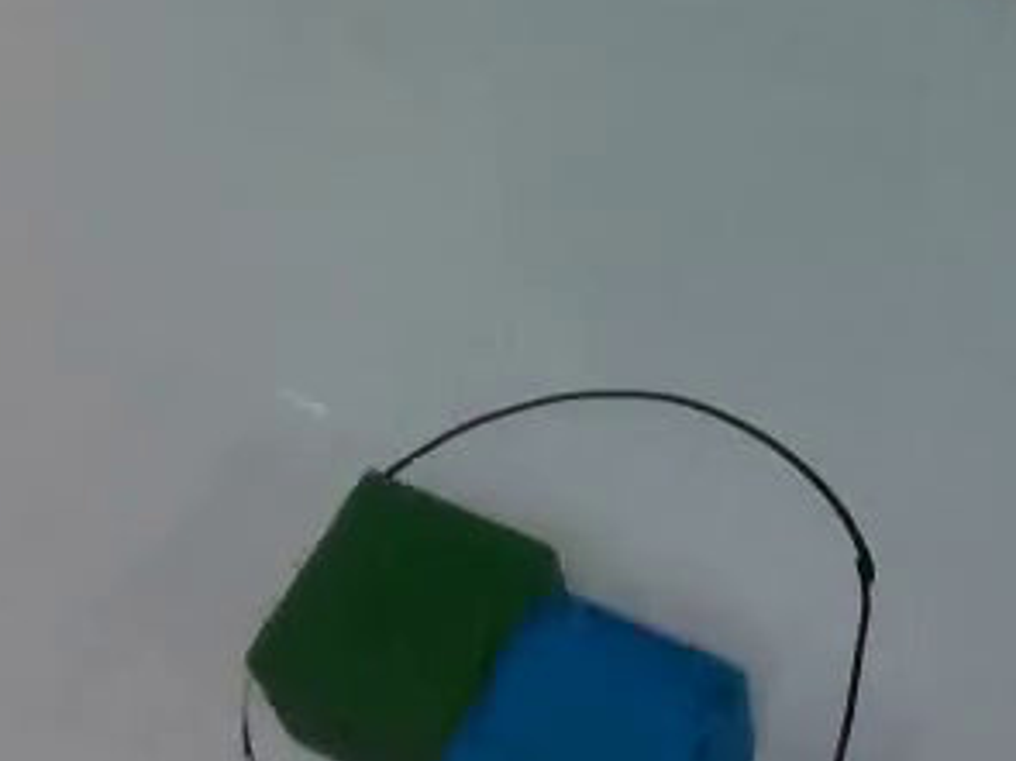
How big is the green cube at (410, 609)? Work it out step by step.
Actual size ≈ 5.9 cm
Opposite edges: (319, 749), (474, 513)
Size in the image = √((474 − 319)² + (749 − 513)²) = 282 px
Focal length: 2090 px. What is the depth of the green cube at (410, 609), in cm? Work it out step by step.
Depth = focal length × actual size ÷ size in the image = 2090 × 5.9 ÷ 282 = 43.7 cm
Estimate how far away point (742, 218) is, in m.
0.58
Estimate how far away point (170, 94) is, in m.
0.61
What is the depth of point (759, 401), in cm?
54.1
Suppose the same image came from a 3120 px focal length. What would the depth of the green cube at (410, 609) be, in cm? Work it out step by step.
Depth = focal length × actual size ÷ size in the image = 3120 × 5.9 ÷ 282 = 65.3 cm
